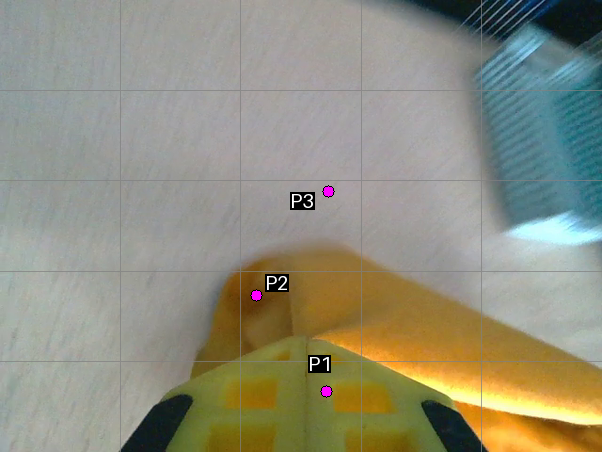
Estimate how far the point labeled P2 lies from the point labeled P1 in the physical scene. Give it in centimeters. 23.8 centimeters
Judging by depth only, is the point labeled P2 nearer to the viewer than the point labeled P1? No
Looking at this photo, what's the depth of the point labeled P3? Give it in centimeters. 39.3 centimeters
